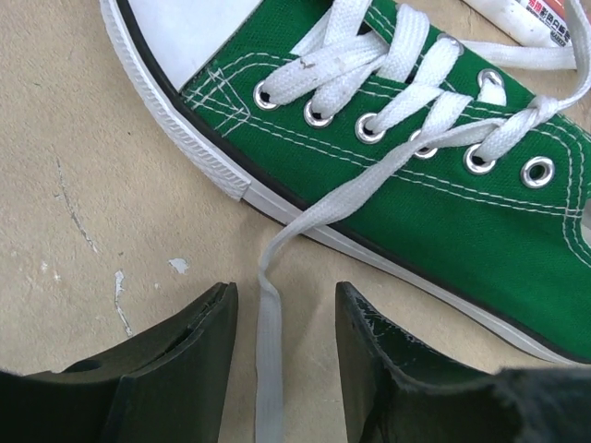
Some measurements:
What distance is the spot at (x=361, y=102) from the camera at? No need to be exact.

In this image, the depth of the spot at (x=361, y=102) is roughly 12 cm.

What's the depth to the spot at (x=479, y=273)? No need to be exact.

The spot at (x=479, y=273) lies at roughly 14 cm from the camera.

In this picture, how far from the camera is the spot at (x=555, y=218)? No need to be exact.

Seen from the camera, the spot at (x=555, y=218) lies at a depth of 12 cm.

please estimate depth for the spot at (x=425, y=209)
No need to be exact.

The distance from the camera to the spot at (x=425, y=209) comes out to 13 cm.

